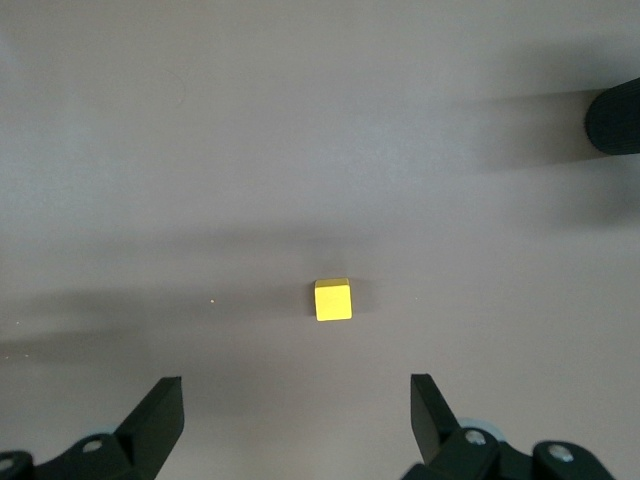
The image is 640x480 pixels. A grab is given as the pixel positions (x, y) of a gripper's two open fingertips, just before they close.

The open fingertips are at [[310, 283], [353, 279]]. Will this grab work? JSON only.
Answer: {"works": true}

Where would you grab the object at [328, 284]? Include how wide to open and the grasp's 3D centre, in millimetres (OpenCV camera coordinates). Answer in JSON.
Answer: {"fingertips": [[309, 299], [356, 294]], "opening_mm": 70, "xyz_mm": [15, 82, 574]}

